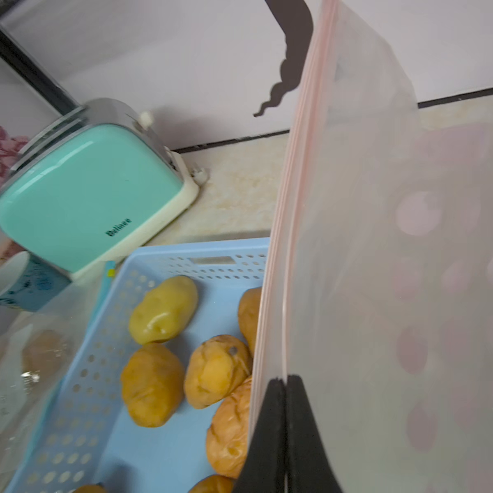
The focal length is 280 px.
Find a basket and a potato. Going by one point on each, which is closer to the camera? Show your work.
Basket: pixel (92, 447), depth ≈ 31.5 cm
Potato: pixel (220, 360), depth ≈ 25.7 cm
Comparison: 25.7 < 31.5
Closer: potato
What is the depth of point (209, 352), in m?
0.264
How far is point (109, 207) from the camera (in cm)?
44.7
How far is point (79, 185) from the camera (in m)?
0.412
